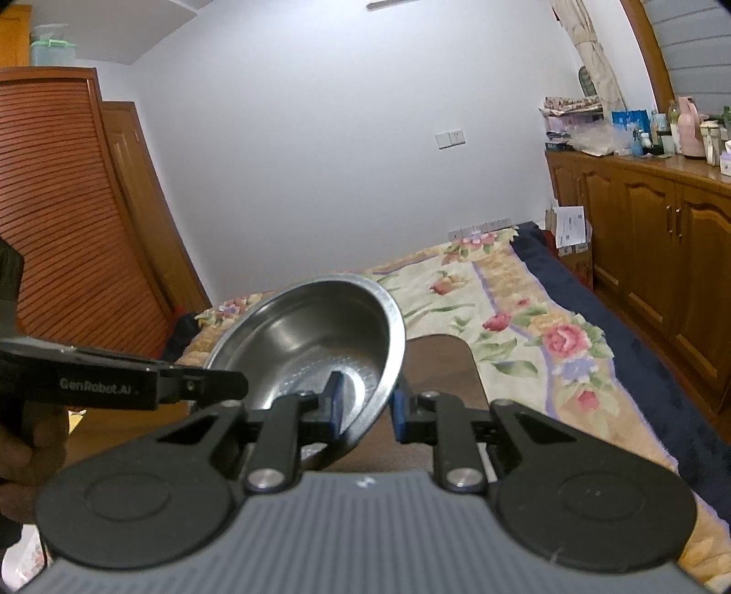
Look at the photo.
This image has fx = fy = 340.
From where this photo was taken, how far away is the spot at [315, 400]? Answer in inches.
About 4.1 in
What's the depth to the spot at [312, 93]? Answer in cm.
About 174.7 cm
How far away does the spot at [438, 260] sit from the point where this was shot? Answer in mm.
About 1282 mm
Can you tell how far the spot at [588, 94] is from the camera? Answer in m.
About 1.430 m
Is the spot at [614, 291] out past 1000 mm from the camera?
Yes
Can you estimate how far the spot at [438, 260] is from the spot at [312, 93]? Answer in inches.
About 52.3 in
